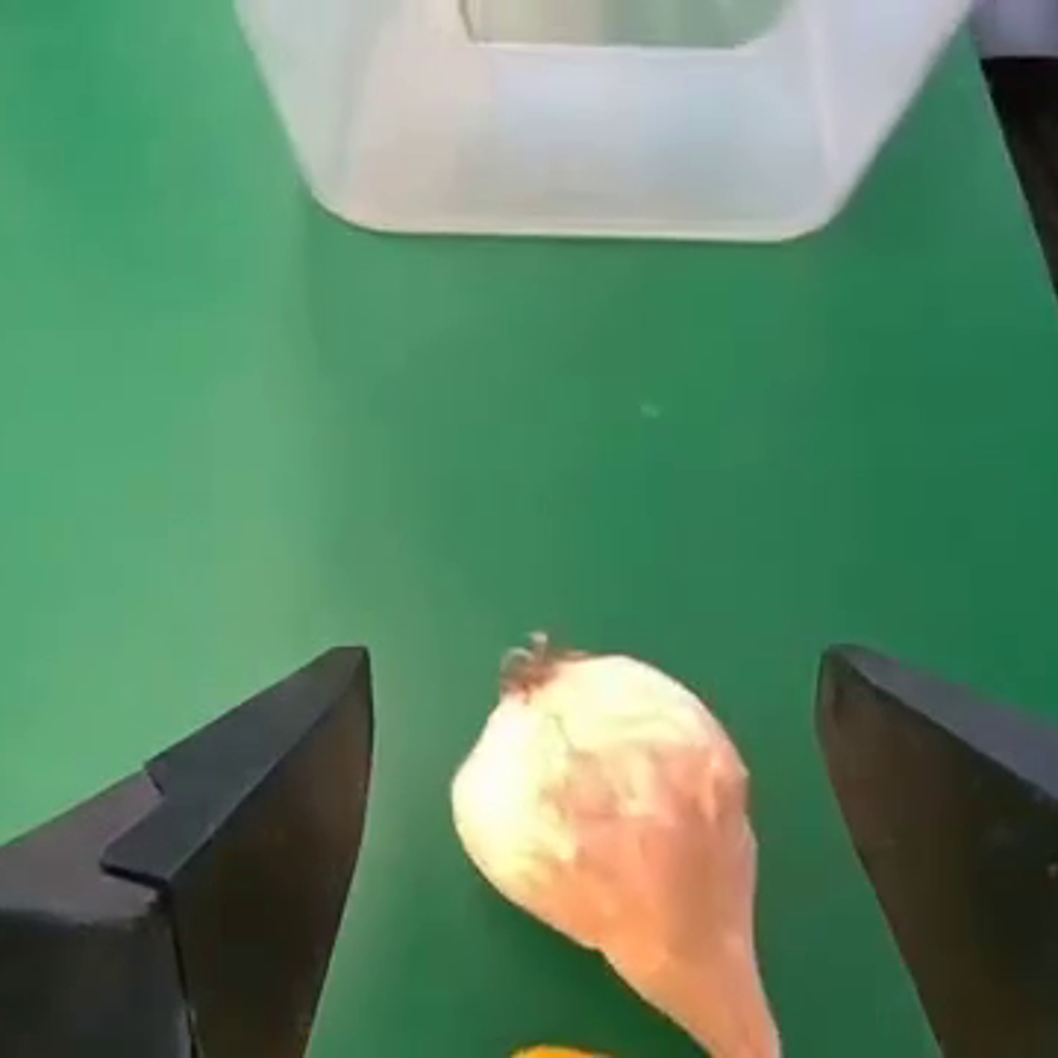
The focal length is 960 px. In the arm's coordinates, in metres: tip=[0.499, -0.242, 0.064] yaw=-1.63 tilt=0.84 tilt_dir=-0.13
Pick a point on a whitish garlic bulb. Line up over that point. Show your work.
Whitish garlic bulb: at (609, 833)
Where the gripper would land: (575, 747)
Offset right in the image: about 0.004 m
Offset up in the image: about -0.011 m
Image right, in the arm's axes = (cos(yaw), sin(yaw)) = (cos(-1.63), sin(-1.63)) = (-0.059, -0.998)
Image up, in the arm's axes = (-sin(yaw), cos(yaw)) = (0.998, -0.059)
Move = offset right * image right + offset up * image up = 0.004 * (-0.059, -0.998) + (-0.011) * (0.998, -0.059) = (-0.011, -0.003) m
New position = tip + move = (0.499, -0.242) + (-0.011, -0.003) = (0.488, -0.245) m
Length of the move = sqrt((-0.011)^2 + (-0.003)^2) = 0.011 m
Lined up before moving (within 0.02 m)? 0.011 < 0.02, so yes
